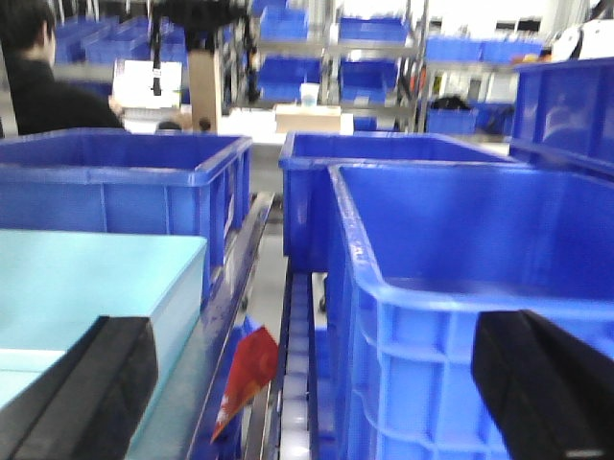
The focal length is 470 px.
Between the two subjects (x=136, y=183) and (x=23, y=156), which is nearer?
(x=136, y=183)

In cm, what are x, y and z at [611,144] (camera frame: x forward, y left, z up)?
(60.0, -38.2, 8.8)

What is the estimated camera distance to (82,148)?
0.904 m

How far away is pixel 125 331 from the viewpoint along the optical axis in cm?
10.9

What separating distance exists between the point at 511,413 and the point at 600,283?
21.86 inches

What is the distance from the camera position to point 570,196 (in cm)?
60.6

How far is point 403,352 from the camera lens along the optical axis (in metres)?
0.250

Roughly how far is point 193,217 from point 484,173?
36.7 centimetres

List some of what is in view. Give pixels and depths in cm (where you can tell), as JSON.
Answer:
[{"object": "pale turquoise tub", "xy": [87, 278], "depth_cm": 45.1}, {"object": "red packet", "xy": [247, 368]}, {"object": "person", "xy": [38, 86]}]

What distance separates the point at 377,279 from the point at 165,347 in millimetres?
245

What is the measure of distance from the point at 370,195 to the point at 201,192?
0.227m

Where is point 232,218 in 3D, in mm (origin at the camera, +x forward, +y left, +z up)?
(796, 123, -8)

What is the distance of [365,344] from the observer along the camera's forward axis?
27.3 centimetres

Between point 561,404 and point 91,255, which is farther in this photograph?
point 91,255

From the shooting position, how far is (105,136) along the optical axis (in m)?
0.902

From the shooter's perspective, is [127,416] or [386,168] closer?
[127,416]

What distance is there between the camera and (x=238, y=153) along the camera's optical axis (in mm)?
662

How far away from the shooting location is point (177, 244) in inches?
20.50
